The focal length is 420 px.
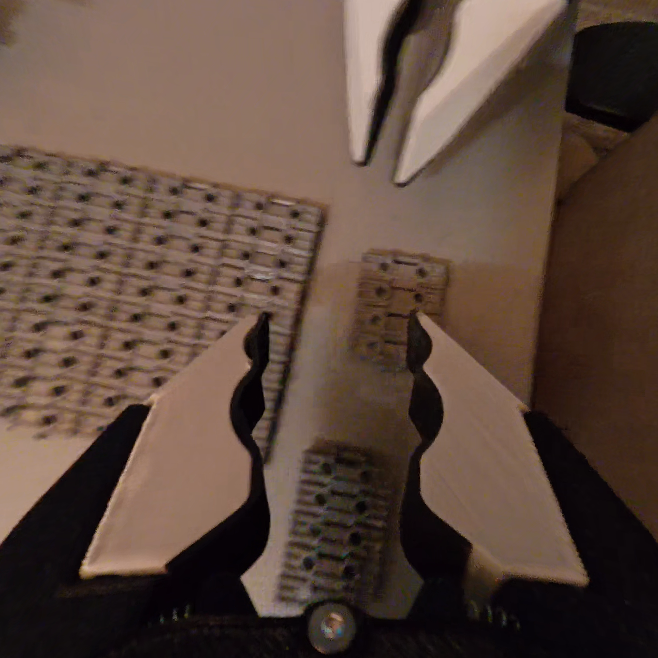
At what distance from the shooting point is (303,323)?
186 mm

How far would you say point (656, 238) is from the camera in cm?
17.2

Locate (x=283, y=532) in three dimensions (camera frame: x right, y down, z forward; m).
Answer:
(-0.019, 0.084, 0.164)

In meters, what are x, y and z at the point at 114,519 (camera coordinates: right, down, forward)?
(-0.036, 0.032, 0.068)

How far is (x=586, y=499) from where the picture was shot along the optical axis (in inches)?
2.75

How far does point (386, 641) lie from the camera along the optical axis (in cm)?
4.7

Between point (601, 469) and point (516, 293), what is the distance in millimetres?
81

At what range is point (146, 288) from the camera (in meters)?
0.183

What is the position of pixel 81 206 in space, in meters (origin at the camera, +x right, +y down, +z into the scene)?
(-0.109, -0.052, 0.192)

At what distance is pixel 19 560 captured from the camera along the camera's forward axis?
2.42 inches

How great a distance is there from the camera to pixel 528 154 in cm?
20.6

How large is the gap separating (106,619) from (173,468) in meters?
0.027

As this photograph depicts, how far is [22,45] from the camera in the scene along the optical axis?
22.0 cm

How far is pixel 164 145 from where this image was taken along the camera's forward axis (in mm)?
207

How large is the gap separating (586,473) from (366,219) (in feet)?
0.485
